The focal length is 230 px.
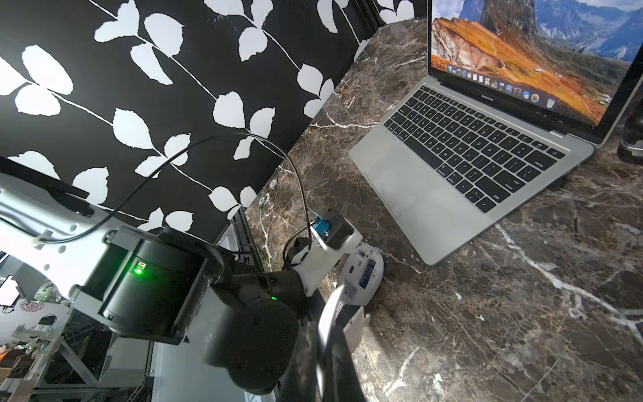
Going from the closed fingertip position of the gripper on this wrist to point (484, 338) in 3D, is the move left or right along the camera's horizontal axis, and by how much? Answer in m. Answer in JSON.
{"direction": "right", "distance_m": 0.178}

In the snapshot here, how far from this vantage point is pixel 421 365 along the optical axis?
26.7cm

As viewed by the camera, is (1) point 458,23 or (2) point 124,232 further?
(1) point 458,23

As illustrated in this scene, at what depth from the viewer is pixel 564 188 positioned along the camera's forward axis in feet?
0.828

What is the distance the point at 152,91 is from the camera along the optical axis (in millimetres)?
561

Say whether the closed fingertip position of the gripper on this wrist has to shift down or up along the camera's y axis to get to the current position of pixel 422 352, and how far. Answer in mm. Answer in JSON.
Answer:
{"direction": "down", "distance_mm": 114}

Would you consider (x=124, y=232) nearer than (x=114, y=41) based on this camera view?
Yes

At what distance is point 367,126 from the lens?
1.720 ft

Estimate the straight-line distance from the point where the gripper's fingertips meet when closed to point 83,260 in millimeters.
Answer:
202

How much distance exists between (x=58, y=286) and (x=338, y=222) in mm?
237

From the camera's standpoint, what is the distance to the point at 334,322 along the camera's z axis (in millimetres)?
90

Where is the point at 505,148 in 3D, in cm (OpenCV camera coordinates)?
(25.4, -7.4, 30.4)

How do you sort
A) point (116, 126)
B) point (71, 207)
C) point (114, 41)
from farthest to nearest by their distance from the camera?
point (116, 126) → point (114, 41) → point (71, 207)

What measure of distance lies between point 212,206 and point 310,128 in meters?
0.399

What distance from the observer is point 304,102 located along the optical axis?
2.396ft

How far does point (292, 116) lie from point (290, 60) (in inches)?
5.81

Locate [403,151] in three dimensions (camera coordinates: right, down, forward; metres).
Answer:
(0.156, -0.095, 0.415)

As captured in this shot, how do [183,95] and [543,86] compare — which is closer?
[543,86]

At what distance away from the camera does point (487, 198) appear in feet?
0.964

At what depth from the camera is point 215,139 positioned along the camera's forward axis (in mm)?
669

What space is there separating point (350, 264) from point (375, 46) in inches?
24.26

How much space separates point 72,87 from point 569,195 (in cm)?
88.8

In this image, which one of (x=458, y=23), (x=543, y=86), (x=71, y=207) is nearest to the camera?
(x=71, y=207)

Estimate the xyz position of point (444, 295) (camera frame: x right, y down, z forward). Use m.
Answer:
(0.159, 0.104, 0.282)

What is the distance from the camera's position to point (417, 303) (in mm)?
298

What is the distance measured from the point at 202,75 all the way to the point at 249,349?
65.5cm

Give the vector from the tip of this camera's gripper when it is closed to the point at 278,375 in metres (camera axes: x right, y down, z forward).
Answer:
(-0.030, 0.062, 0.066)
